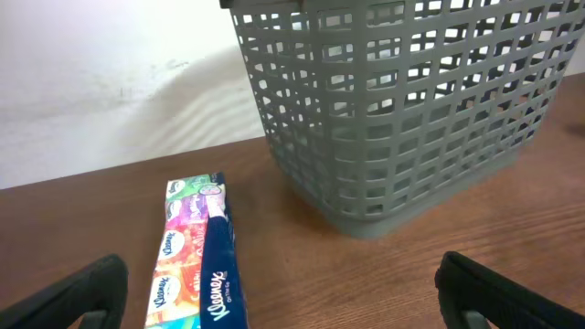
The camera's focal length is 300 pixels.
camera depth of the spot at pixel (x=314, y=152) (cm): 30.5
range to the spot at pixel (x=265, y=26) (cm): 27.6
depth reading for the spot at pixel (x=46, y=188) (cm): 54.0
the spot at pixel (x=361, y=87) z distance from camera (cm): 22.2
